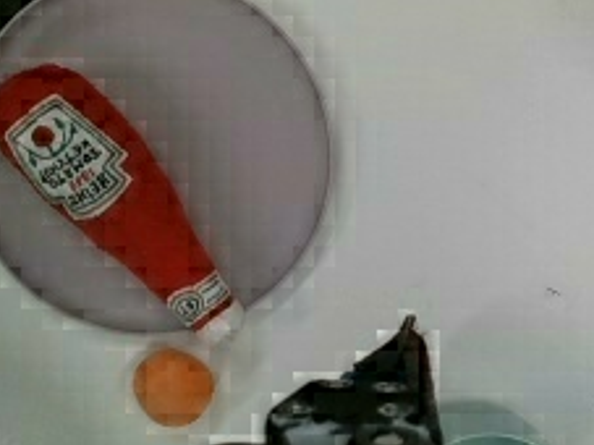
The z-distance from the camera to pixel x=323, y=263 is 56 centimeters.
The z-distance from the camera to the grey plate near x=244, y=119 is 55 centimeters.
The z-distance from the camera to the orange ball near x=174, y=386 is 55 centimeters.
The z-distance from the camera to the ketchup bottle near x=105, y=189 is 52 centimeters.
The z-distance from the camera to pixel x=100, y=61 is 55 centimeters.
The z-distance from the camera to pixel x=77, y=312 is 57 centimeters.
